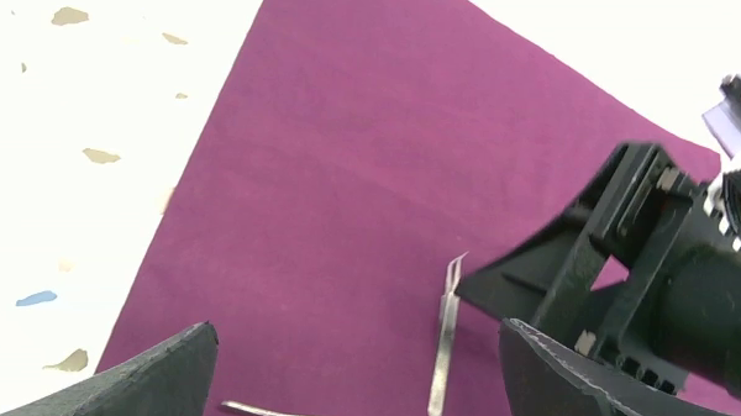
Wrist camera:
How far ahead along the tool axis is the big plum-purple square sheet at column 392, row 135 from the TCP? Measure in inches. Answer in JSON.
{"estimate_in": 9.3}

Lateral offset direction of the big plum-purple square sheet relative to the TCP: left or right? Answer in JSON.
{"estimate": "right"}

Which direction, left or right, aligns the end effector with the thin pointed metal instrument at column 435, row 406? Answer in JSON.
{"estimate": "right"}

